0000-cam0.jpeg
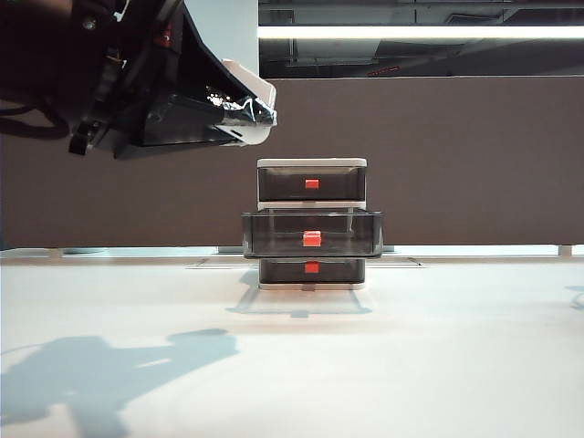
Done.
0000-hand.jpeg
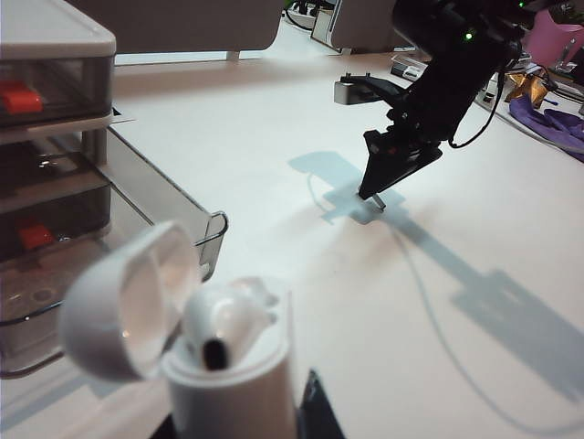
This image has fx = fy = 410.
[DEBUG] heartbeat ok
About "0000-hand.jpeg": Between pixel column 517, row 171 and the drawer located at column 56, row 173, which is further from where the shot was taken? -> pixel column 517, row 171
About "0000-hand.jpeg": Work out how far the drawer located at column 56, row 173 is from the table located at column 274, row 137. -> approximately 32.1 cm
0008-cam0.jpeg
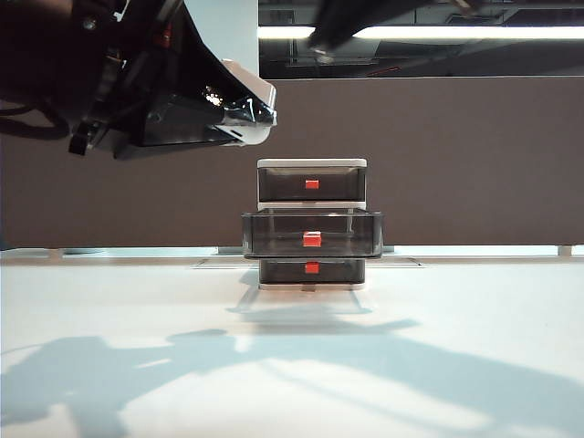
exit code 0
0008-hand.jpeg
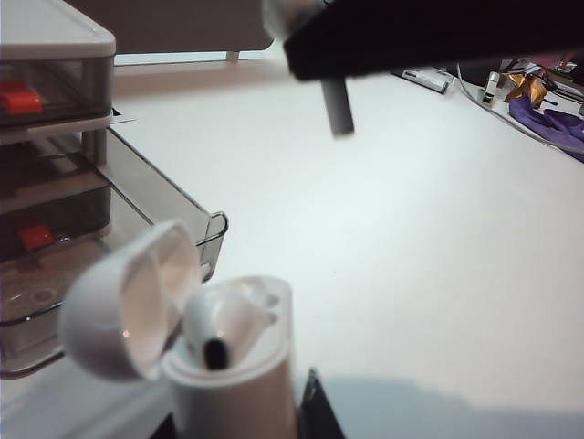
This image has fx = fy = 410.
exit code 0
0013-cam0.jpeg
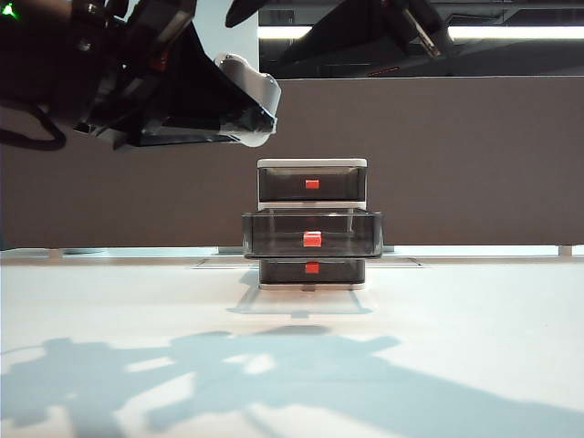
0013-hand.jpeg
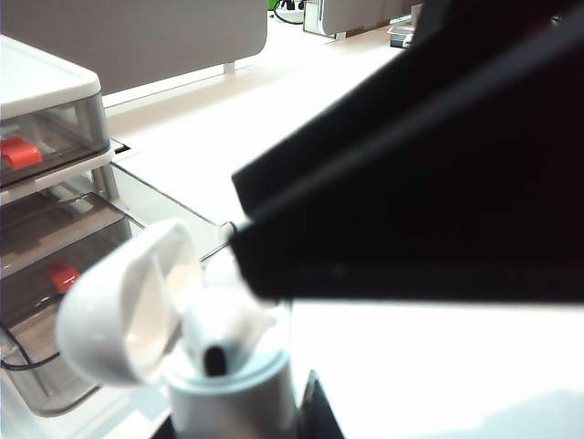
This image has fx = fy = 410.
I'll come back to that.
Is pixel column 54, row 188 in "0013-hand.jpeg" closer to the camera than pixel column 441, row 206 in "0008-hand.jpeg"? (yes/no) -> yes
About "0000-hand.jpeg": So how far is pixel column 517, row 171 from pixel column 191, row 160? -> approximately 56.9 cm
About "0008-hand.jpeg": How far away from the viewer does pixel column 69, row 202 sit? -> approximately 29.9 cm
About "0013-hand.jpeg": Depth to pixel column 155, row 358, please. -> approximately 6.4 cm
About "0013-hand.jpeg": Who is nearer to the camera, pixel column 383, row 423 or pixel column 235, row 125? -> pixel column 383, row 423
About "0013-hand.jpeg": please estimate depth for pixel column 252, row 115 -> approximately 63.2 cm
